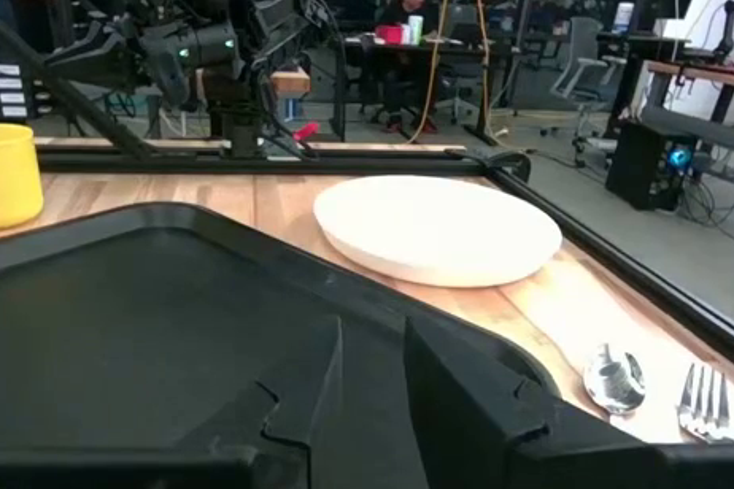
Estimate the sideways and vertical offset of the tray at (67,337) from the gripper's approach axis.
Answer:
8.1 inches left, then 5.2 inches down.
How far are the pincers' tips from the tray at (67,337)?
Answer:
Approx. 13.3 inches.
